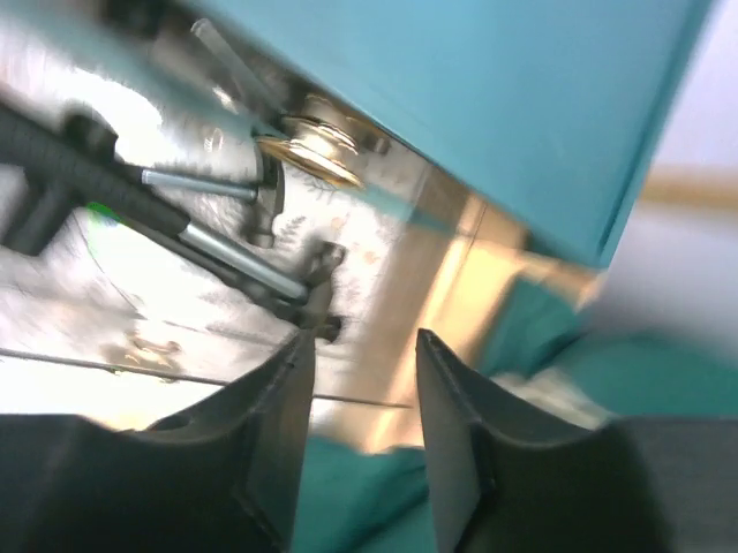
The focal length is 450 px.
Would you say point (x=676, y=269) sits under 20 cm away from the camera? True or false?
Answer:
false
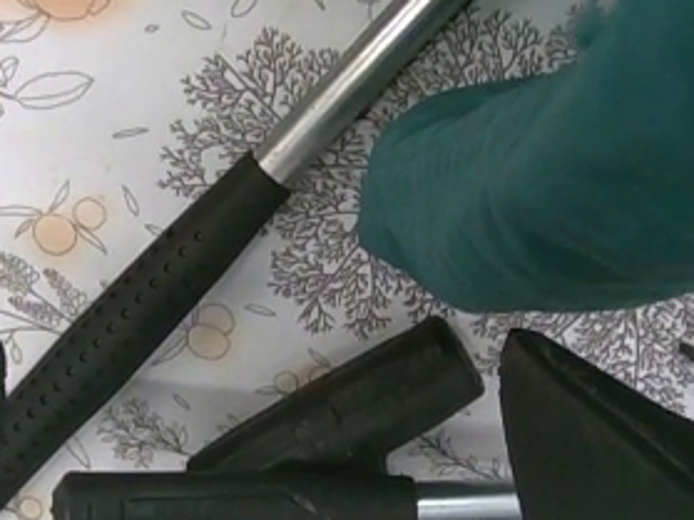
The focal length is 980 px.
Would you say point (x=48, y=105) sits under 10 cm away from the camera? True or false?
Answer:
false
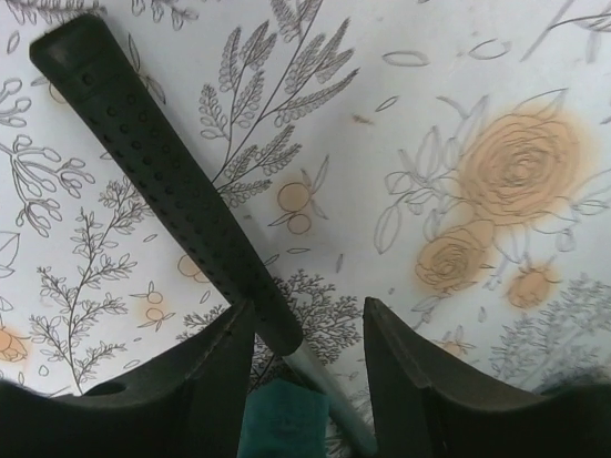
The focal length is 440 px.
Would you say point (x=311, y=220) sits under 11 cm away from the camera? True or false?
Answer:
false
